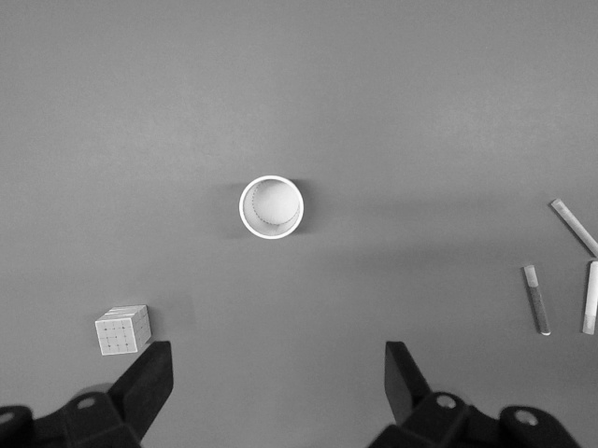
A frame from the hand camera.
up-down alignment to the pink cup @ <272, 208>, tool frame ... up by 5.6 cm
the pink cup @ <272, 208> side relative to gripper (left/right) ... left
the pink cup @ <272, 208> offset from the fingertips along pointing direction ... 44.0 cm
